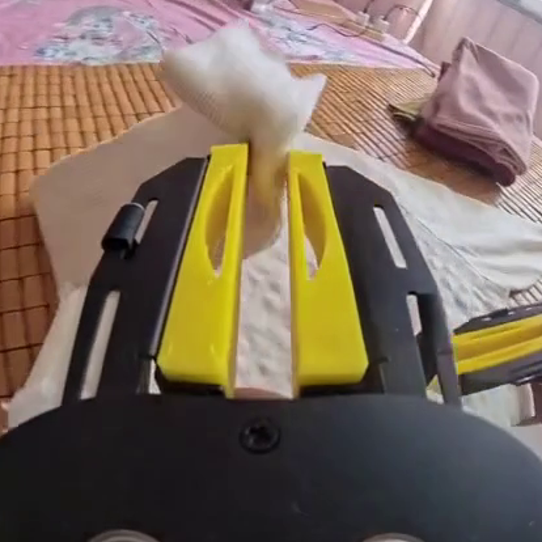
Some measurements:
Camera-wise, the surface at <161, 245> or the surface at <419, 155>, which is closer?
surface at <161, 245>
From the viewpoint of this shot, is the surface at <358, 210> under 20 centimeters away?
yes
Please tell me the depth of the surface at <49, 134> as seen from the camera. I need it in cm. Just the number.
44.1
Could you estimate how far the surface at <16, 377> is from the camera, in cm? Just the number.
27.2
